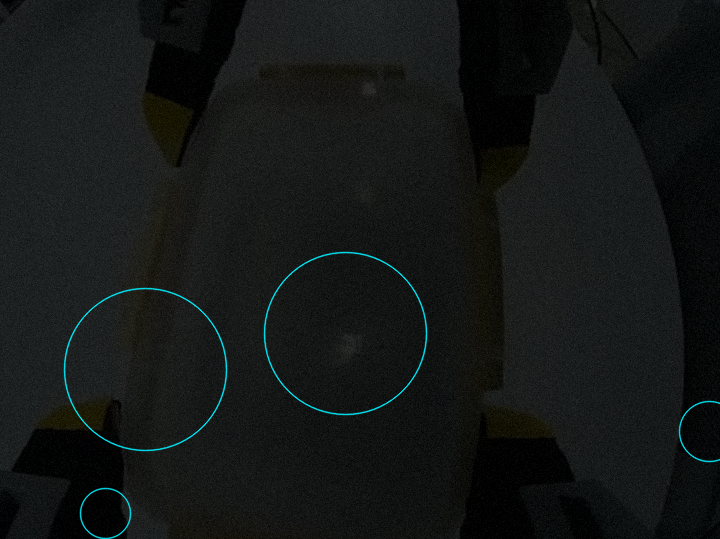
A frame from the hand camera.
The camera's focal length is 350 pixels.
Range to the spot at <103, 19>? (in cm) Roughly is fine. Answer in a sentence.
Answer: The estimated depth of the spot at <103, 19> from the camera is 27 centimeters.
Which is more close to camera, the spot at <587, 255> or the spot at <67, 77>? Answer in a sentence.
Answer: Out of the spot at <587, 255> and the spot at <67, 77>, closest to the camera is the spot at <587, 255>.
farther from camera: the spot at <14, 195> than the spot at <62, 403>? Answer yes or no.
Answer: yes
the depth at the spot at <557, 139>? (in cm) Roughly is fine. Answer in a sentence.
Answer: The spot at <557, 139> is at a depth of 21 centimeters.
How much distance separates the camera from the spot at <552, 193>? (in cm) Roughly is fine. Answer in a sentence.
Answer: The camera sees the spot at <552, 193> at a depth of 20 centimeters.
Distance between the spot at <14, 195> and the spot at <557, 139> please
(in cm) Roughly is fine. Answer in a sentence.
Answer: A string stretched from the spot at <14, 195> to the spot at <557, 139> would measure 45 centimeters.
